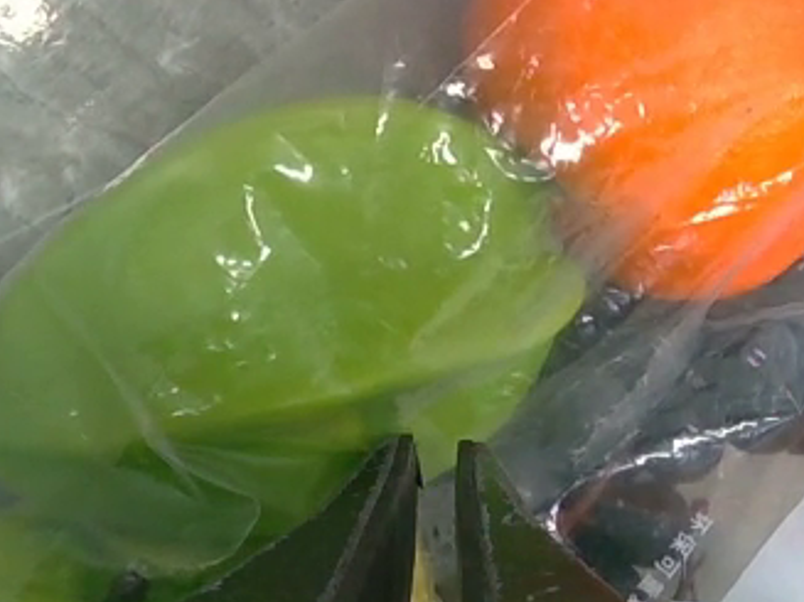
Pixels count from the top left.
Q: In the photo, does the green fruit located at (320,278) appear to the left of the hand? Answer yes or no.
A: Yes.
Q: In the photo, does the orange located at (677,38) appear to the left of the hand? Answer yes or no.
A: No.
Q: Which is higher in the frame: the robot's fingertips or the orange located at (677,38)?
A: The orange located at (677,38).
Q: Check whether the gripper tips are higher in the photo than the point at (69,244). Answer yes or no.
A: No.
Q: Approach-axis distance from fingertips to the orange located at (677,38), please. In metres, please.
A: 0.042 metres.
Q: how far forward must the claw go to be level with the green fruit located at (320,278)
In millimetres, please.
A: 15 millimetres.
